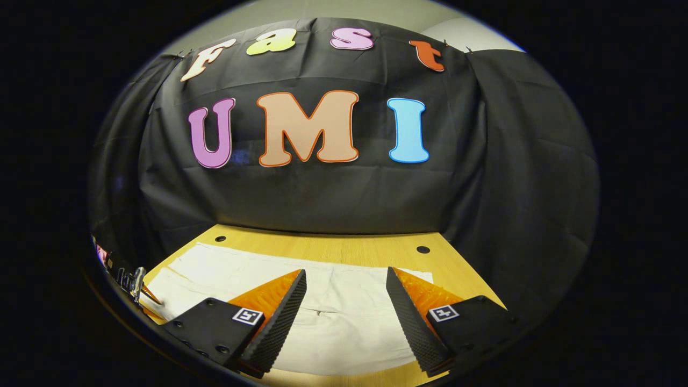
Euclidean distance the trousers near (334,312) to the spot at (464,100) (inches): 38.3
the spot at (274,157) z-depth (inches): 19.9
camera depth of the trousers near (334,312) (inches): 11.3
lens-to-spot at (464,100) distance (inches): 19.8
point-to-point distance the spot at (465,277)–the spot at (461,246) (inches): 15.2
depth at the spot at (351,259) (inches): 19.1
